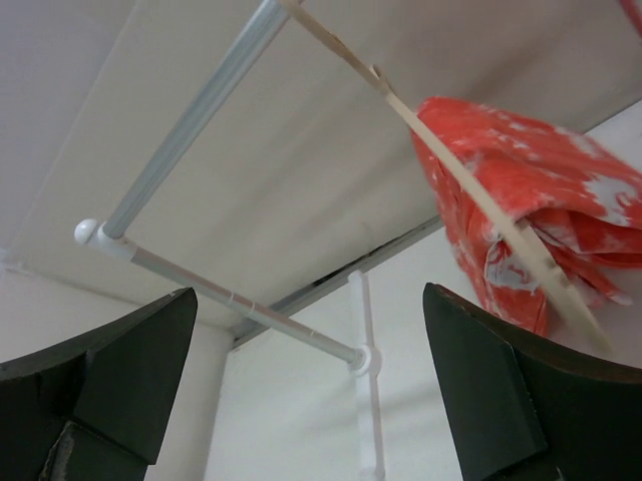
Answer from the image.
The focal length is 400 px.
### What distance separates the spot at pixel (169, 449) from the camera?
944 millimeters.

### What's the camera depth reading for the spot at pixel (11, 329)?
833 millimeters.

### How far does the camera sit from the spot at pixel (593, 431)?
57 millimeters.

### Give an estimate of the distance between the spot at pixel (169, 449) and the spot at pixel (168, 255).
470 millimeters.

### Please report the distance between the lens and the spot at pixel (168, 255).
912 millimeters.

